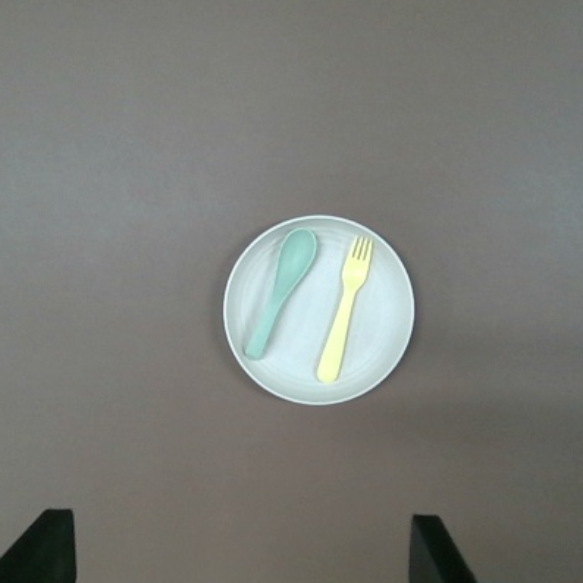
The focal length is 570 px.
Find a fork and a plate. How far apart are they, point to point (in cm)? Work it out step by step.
Fork: pixel (354, 273), depth ≈ 60.7 cm
Plate: pixel (384, 310), depth ≈ 61.4 cm
Offset across the image ≈ 5.1 cm
Depth offset = 61.4 - 60.7 = 0.7 cm
Distance = sqrt(offset across the image^2 + depth offset^2) = sqrt(5.1^2 + 0.7^2) = 5.1 cm
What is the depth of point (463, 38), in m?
0.583
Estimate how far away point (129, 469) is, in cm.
64.8
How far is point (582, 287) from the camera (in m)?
0.612
